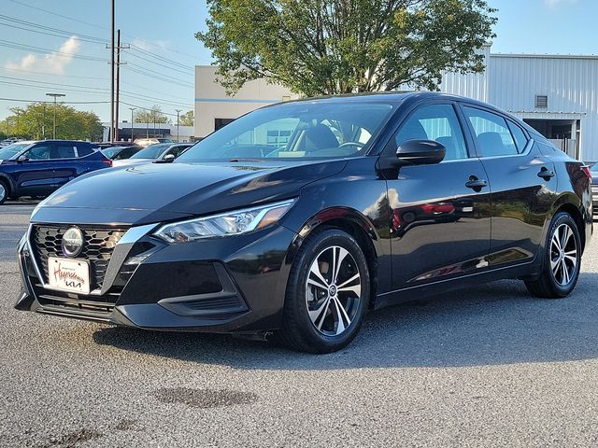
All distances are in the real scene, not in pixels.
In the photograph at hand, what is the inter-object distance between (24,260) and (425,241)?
252 cm

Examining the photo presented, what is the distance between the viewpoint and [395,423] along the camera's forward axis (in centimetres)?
342

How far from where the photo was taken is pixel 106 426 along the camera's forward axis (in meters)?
3.31

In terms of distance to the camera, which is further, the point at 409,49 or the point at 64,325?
the point at 409,49

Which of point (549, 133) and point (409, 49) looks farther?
point (549, 133)

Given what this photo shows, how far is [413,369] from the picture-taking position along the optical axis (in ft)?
14.1

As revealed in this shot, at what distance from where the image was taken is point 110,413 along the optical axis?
11.4 feet

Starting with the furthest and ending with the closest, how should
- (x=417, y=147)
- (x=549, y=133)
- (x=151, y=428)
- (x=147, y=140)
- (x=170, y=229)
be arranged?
(x=549, y=133), (x=147, y=140), (x=417, y=147), (x=170, y=229), (x=151, y=428)

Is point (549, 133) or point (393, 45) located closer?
point (393, 45)

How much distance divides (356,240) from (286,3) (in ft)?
83.2

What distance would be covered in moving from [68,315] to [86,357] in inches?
10.6

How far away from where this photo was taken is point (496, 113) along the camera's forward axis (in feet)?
21.2

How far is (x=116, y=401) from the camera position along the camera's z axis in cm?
363

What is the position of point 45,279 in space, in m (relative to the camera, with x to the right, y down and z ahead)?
(-1.46, 0.32, 4.48)

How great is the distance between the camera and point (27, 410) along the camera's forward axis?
138 inches

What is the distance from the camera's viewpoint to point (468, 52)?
3125 centimetres

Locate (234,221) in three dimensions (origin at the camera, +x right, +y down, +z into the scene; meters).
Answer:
(-0.35, -0.01, 4.18)

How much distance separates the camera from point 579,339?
5.13 meters

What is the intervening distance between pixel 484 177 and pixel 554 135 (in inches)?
1583

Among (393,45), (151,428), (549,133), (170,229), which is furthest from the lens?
(549,133)

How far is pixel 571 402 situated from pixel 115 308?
237cm

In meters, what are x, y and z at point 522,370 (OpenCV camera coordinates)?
(1.25, 0.82, 4.35)

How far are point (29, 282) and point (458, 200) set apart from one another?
9.36ft
